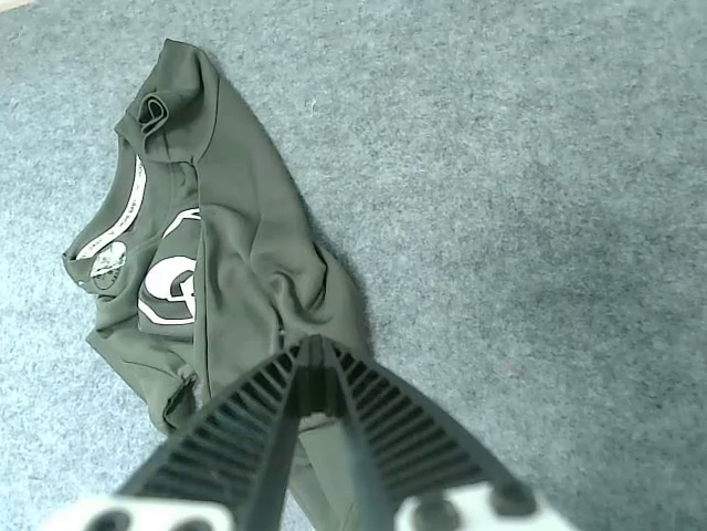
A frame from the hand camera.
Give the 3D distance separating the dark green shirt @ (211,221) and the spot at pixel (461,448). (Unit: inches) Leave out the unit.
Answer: 11.4
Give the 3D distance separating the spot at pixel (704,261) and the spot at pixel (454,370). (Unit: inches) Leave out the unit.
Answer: 5.8
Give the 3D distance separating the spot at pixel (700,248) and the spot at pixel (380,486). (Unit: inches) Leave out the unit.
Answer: 10.7
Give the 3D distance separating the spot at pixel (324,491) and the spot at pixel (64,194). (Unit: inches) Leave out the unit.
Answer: 12.2
